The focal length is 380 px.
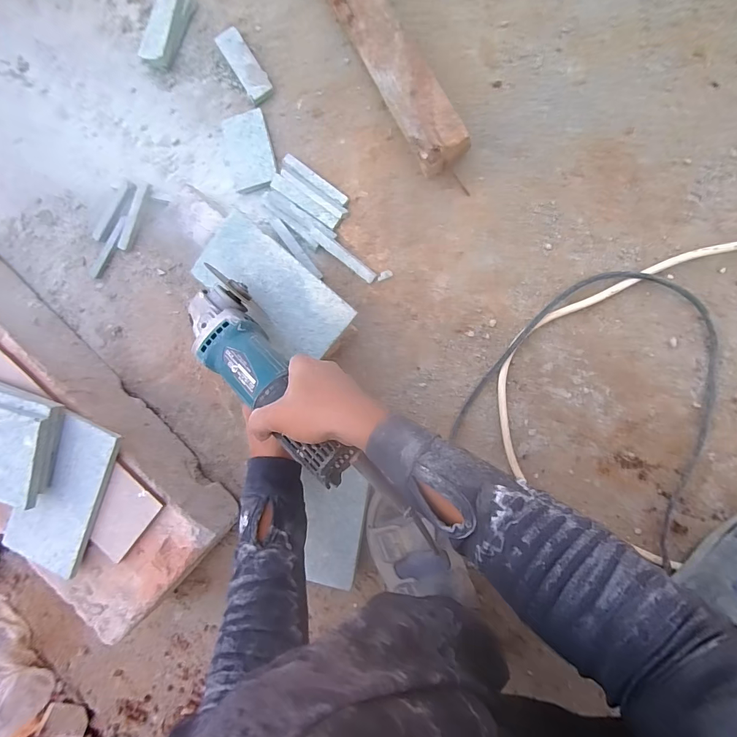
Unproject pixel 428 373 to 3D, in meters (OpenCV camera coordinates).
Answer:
(0.076, 0.006, 0.480)

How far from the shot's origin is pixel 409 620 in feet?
0.781

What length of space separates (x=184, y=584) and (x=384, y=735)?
0.530m

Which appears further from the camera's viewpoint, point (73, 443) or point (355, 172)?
point (355, 172)

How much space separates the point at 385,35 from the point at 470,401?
0.444 meters

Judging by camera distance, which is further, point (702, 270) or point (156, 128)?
point (156, 128)

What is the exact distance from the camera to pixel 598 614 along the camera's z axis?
0.201 m

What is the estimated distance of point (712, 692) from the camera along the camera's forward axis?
16.7 cm

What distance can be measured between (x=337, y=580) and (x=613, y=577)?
35.5 centimetres

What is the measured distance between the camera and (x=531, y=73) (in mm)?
449

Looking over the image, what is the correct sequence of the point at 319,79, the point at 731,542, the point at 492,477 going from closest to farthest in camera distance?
the point at 492,477
the point at 731,542
the point at 319,79

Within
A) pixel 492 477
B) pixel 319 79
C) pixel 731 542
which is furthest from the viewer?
pixel 319 79

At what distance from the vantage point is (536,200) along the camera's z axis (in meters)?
0.452

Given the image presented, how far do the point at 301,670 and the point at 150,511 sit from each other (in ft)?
1.152

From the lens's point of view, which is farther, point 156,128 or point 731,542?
point 156,128

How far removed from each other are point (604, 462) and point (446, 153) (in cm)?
40.7

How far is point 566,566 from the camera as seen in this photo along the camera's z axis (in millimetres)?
214

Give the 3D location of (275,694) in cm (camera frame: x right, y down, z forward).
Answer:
(-3.5, 12.3, 14.2)

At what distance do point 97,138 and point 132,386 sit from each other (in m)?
0.366

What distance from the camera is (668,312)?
0.432 m

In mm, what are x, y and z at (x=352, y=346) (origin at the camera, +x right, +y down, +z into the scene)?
(-21, -29, 496)

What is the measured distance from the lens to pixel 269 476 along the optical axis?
0.405 metres

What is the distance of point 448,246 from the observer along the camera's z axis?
469 mm
